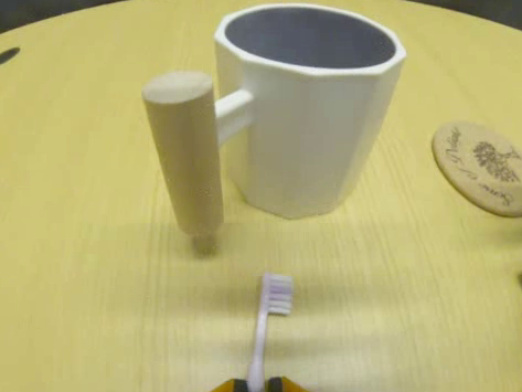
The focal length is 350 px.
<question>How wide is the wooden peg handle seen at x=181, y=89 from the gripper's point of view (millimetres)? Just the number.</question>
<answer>22</answer>
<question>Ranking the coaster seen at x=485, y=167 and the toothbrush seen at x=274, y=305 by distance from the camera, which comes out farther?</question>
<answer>coaster</answer>
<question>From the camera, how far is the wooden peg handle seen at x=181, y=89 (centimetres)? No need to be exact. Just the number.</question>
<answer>10</answer>
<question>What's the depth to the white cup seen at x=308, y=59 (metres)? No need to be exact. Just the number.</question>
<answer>0.17</answer>
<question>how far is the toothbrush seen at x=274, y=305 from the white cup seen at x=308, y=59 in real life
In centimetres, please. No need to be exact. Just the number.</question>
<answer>15</answer>
